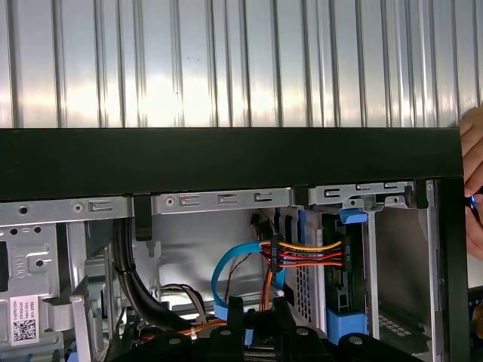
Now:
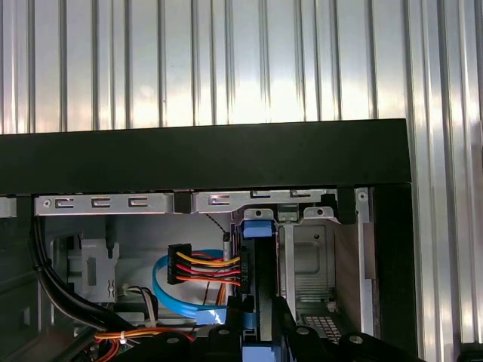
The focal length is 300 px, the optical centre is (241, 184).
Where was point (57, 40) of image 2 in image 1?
[49, 13]
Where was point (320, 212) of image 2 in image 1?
[396, 200]
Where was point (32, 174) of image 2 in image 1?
[156, 171]
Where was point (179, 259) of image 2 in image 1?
[282, 248]
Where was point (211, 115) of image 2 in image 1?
[228, 109]
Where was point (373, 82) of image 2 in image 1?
[363, 89]
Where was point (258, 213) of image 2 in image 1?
[352, 202]
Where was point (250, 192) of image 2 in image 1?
[355, 185]
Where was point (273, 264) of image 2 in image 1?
[360, 245]
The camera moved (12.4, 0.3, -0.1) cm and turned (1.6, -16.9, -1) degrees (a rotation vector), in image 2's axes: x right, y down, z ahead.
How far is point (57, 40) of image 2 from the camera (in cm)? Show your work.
Match in image 1: (49, 13)
Lens distortion: small
With the camera's turn undone = (49, 13) rotated by (-1.6, 16.9, 1) degrees = (161, 42)
Parallax in x = 161 − 57 = 104 px
Pixels from centre = 161 − 241 = -80 px
Depth = (focal length × move right − pixels from centre × move ahead) ÷ parallax = (300 × 12.4 − (-80) × (-0.1)) ÷ 104 = (3720 − 8) ÷ 104 = 3712 ÷ 104 = 35.7 cm
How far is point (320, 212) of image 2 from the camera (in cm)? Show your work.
Match in image 1: (396, 200)
Lens distortion: small
With the camera's turn undone = (396, 200) rotated by (-1.6, 16.9, 1) degrees = (533, 218)
Parallax in x = 533 − 320 = 213 px
Pixels from centre = 533 − 241 = 292 px
Depth = (focal length × move right − pixels from centre × move ahead) ÷ parallax = (300 × 12.4 − 292 × (-0.1)) ÷ 213 = (3720 − (-29.2)) ÷ 213 = 3749.2 ÷ 213 = 17.6 cm
